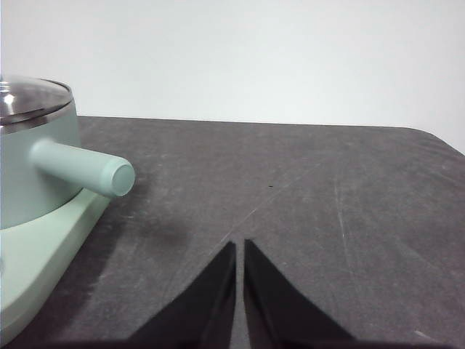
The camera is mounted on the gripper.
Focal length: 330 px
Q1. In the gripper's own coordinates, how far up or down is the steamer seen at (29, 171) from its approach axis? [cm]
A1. Down by 2.2 cm

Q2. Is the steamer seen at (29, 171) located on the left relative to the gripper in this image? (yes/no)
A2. Yes

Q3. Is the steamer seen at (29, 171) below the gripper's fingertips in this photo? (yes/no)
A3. No

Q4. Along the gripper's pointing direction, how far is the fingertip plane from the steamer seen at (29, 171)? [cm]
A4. 14.4 cm

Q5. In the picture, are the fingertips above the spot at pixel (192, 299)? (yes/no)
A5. Yes

